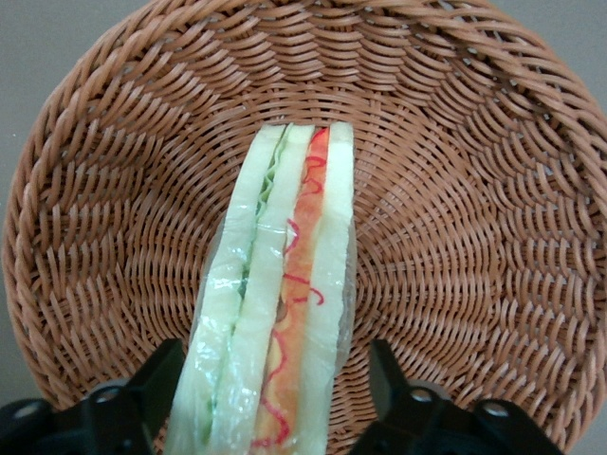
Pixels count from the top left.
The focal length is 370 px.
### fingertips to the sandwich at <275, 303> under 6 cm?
Yes

